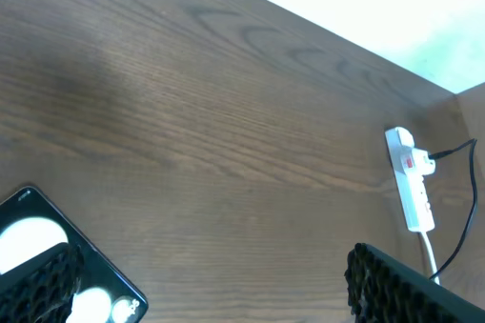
(1) Would the phone at <28, 217> remain out ahead of the end effector after it moves 0.087 meters forward?
(a) No
(b) Yes
Solution: b
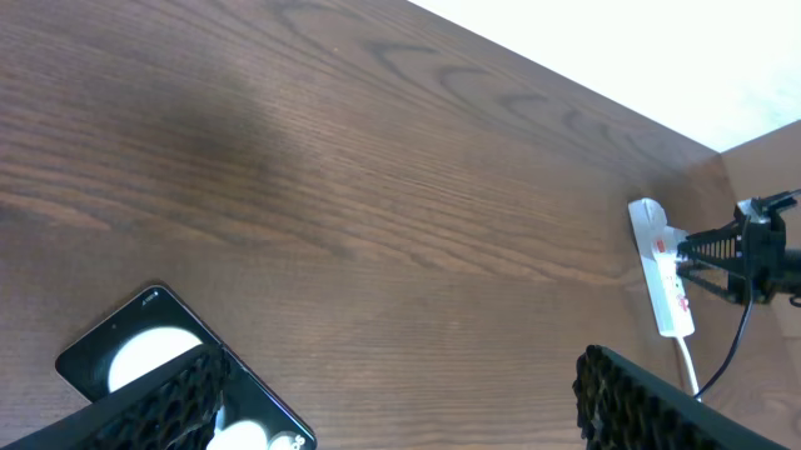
(2) Would the phone at <154, 329> remain out ahead of the end effector after it moves 0.1 meters forward?
(a) Yes
(b) No
Solution: a
